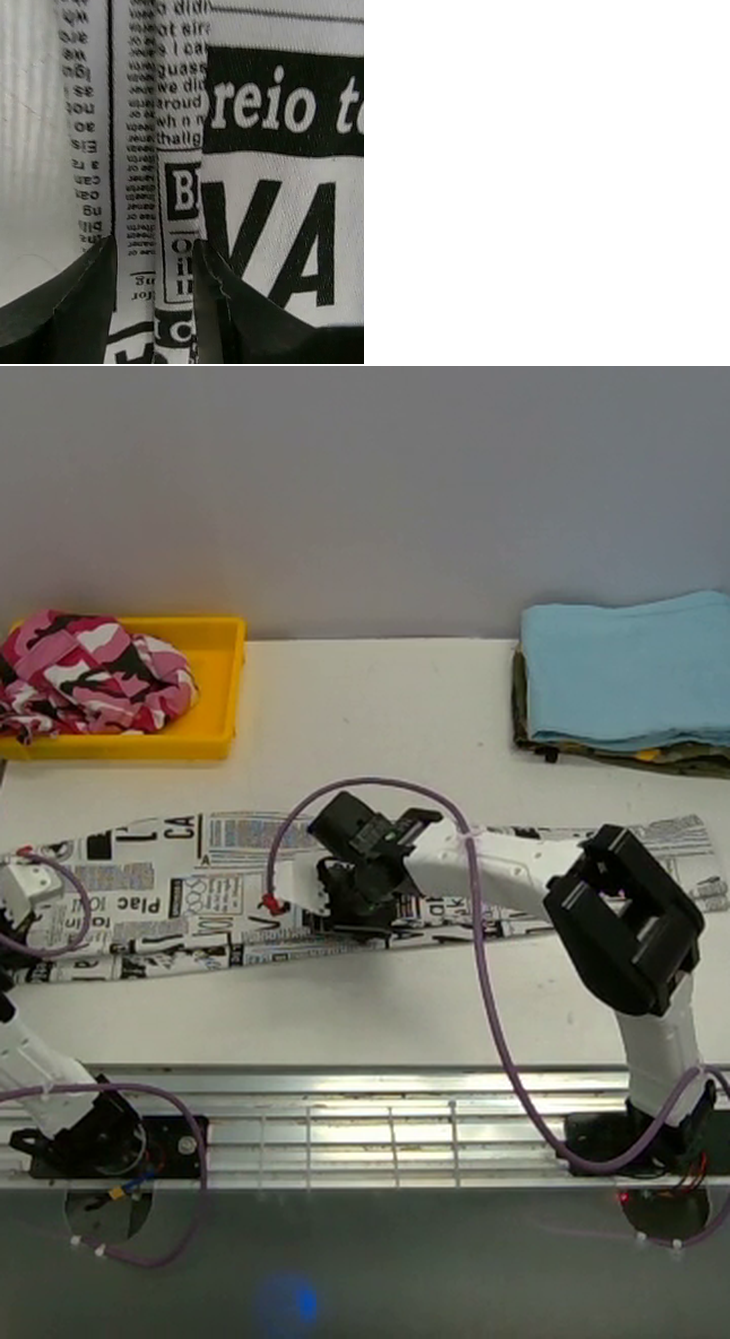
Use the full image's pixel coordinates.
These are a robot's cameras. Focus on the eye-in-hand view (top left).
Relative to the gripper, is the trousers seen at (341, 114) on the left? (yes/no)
No.
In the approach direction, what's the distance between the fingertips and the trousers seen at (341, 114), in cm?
2.7 cm.
